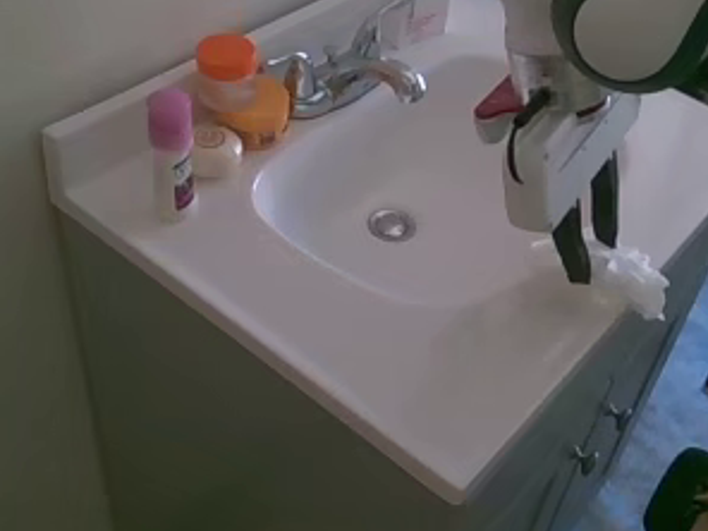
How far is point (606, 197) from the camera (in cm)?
84.2
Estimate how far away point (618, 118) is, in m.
0.81
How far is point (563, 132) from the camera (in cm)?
72.3
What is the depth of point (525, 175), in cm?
70.8
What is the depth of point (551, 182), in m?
0.72
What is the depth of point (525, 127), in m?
0.70
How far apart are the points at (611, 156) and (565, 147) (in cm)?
10.2
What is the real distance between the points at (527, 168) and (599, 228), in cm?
18.7
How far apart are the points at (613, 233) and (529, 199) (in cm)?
17.4
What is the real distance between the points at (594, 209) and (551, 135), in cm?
16.7
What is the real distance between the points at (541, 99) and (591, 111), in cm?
4.8
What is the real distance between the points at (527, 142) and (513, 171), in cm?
2.5
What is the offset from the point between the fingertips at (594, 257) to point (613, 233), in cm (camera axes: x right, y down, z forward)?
1.9, -2.1, 1.0
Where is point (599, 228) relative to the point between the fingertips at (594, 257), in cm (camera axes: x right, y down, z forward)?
0.7, -2.6, 1.6
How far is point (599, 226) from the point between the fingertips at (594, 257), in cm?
3.2
